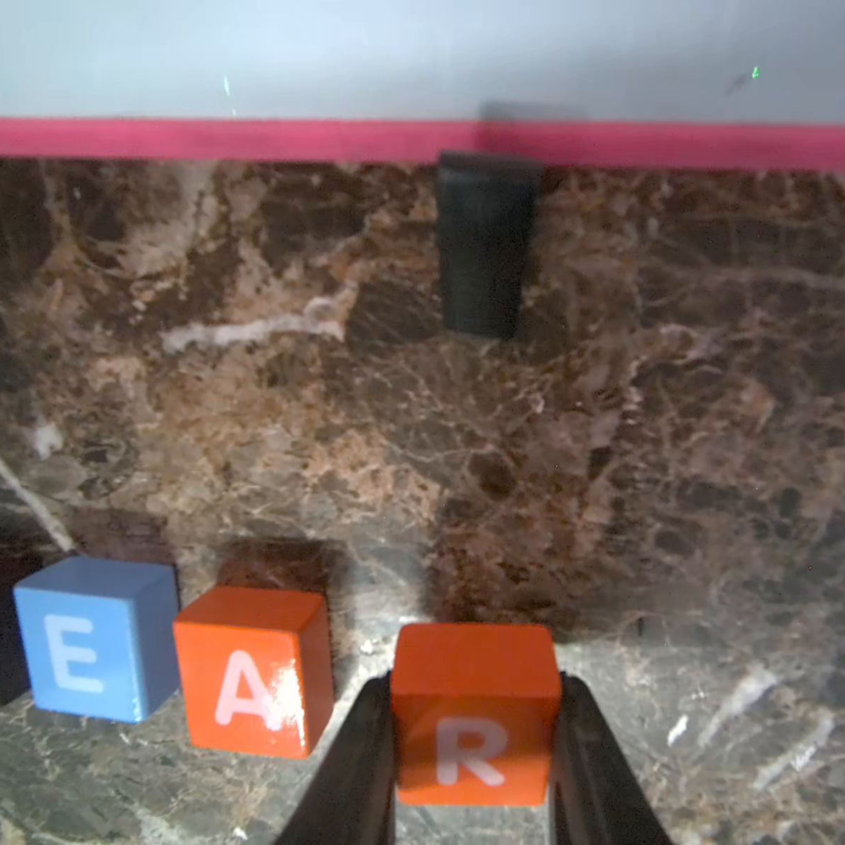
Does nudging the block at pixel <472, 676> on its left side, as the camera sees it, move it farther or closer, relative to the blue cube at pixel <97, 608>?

Farther.

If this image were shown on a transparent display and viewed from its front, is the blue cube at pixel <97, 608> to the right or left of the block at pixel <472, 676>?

Left.

